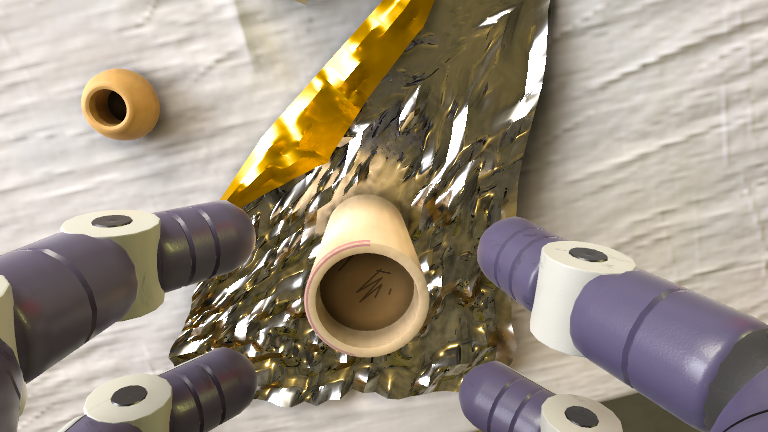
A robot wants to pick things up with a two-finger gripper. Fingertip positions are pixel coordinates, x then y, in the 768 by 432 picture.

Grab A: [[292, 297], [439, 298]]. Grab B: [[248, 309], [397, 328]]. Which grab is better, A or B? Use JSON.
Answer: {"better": "A", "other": "slips"}

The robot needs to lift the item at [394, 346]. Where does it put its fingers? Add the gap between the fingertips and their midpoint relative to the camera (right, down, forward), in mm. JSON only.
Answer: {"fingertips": [[286, 270], [446, 270]], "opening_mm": 70, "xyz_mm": [-8, 24, 232]}

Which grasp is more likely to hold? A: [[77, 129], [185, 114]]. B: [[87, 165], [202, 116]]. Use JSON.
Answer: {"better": "A", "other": "slips"}

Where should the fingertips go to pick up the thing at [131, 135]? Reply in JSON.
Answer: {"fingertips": [[109, 45], [144, 156]]}

